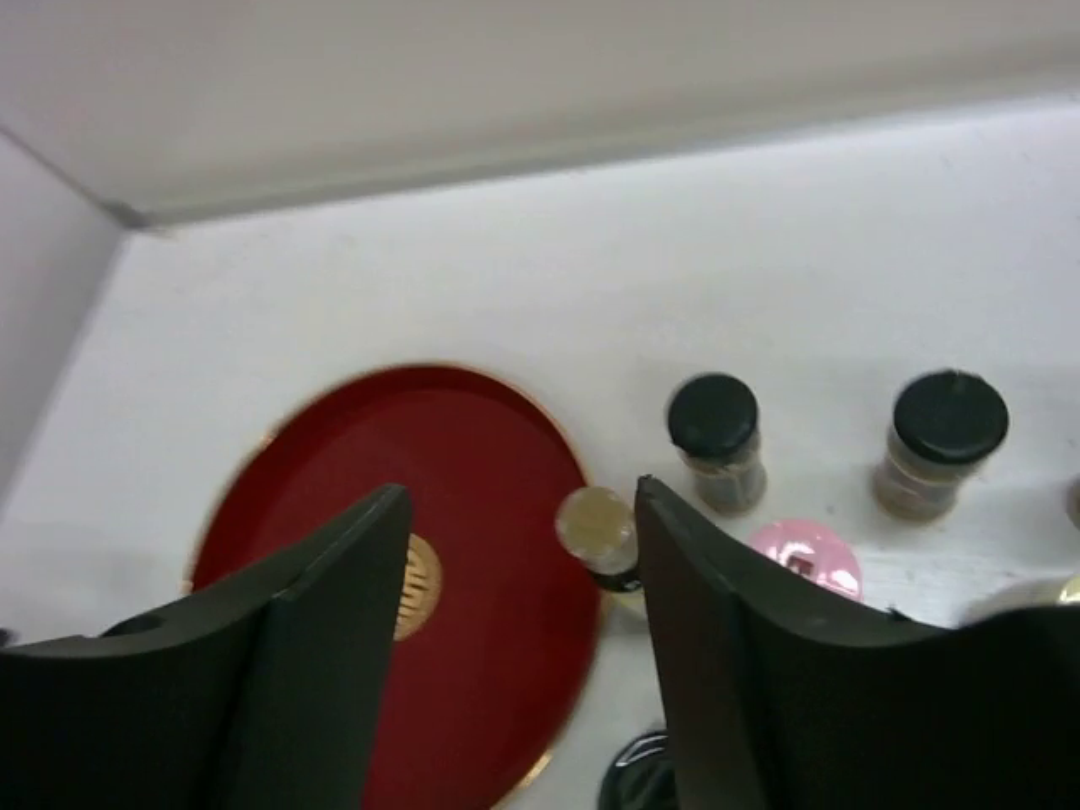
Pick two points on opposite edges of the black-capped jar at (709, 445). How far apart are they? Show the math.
True size ≈ 3.7 cm
Edge pixels: (680, 450), (760, 438)
Apparent size = sqrt((760 - 680)^2 + (450 - 438)^2) = 81 px
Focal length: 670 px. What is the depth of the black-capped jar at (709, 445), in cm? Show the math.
Distance from the camera = focal length * true size / apparent size = 670 * 3.7 / 81 = 30.6 cm
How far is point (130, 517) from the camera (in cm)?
53.6
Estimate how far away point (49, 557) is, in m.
0.548
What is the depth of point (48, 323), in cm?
69.5
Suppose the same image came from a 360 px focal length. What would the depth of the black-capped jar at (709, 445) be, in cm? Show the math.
Distance from the camera = focal length * true size / apparent size = 360 * 3.7 / 81 = 16.4 cm
